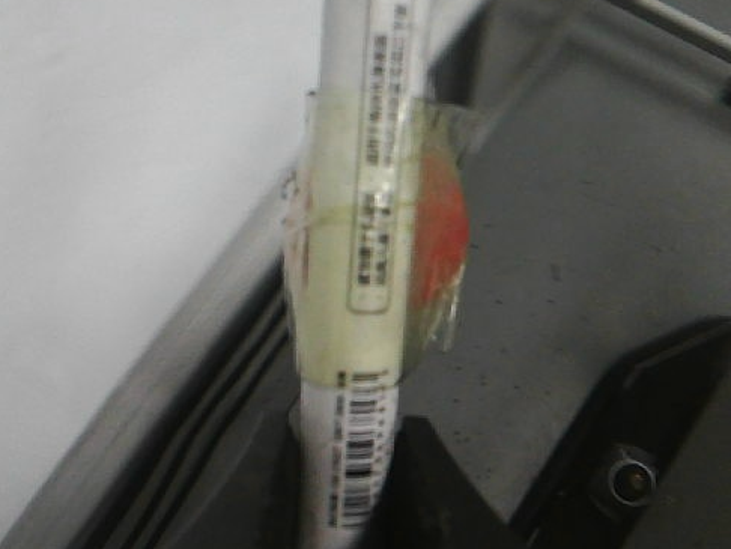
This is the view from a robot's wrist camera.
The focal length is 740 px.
### distance from camera to the point at <339, 42>, in centimeters? A rough figure will do.
10

### distance from camera to the point at <429, 133>, in centimeters? A rough figure will do.
10

### distance from camera to the point at <539, 476>, in centimeters? A rough figure will do.
102

### distance from camera to the point at <327, 370>, in centimeters? A rough figure will do.
10

### distance from camera to the point at <709, 494>, in centimeters? A rough figure will do.
75

### distance from camera to the point at <194, 349>, in centimeters? A rough figure will do.
25

